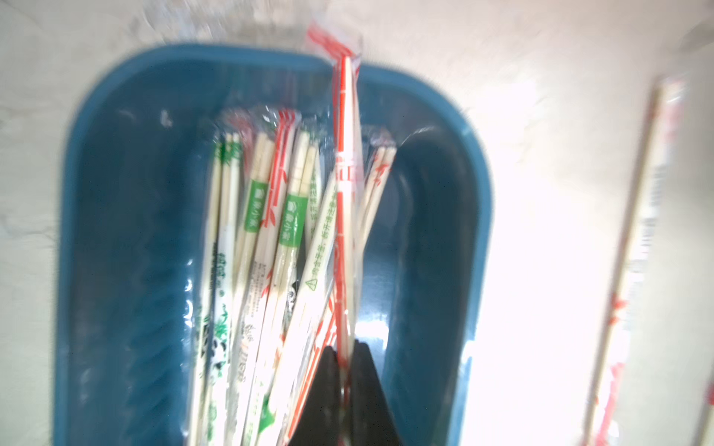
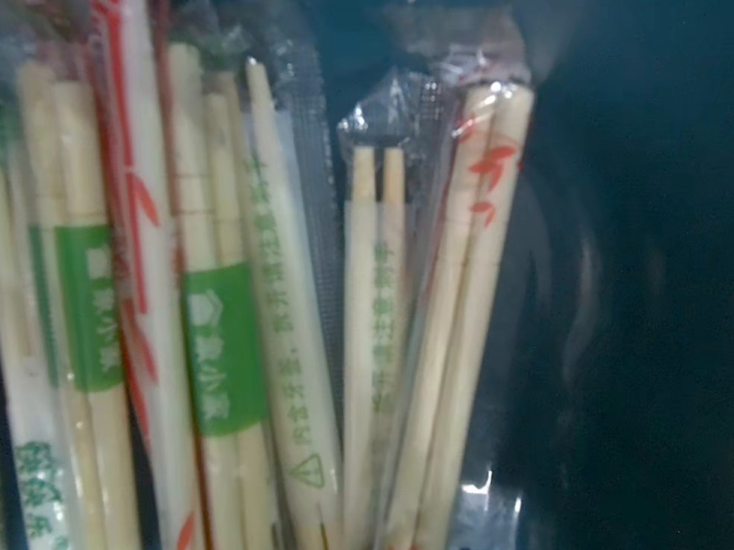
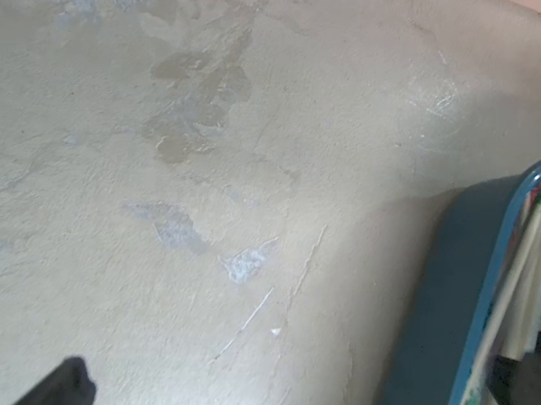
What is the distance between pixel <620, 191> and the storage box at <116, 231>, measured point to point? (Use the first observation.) 279 mm.
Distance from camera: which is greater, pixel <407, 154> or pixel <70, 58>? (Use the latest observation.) Pixel <407, 154>.
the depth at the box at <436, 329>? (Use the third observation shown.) 206 mm.
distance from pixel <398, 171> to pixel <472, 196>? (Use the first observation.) 62 mm.
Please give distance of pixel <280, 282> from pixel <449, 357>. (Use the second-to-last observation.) 33 mm.
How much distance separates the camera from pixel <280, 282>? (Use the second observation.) 93 mm.
